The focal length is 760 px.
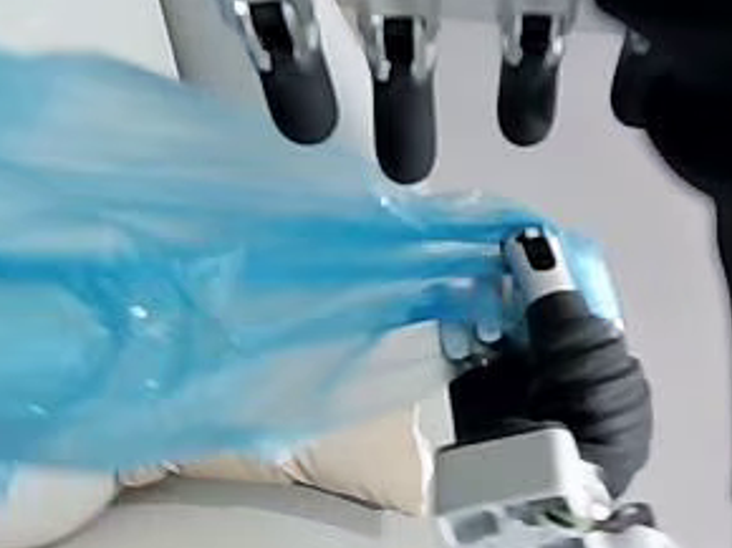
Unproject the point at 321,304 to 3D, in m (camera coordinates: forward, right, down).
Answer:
(0.263, -0.014, 0.010)

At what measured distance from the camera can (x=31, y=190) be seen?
190 mm

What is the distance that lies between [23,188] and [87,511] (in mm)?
714

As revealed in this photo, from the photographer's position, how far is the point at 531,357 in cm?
25.1

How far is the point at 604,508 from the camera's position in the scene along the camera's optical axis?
21.1 centimetres

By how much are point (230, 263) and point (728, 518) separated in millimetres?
978

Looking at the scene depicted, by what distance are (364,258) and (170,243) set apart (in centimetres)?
6.1

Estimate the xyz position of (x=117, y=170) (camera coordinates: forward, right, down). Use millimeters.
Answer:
(218, -65, -28)

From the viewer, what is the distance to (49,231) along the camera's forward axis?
0.19 metres

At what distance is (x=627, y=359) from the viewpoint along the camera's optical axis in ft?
0.80

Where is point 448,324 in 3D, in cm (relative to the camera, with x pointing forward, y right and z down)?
(26.4, 2.9, 1.7)

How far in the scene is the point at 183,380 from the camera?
0.26 m

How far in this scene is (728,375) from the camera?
113.3 cm

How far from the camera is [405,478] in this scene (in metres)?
0.89

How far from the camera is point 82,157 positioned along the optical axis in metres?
0.20
